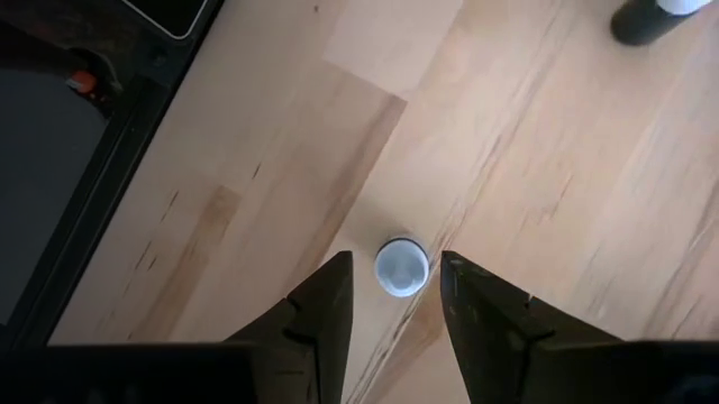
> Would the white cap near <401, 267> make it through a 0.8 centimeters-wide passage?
No.
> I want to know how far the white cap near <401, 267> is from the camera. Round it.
12 centimeters.
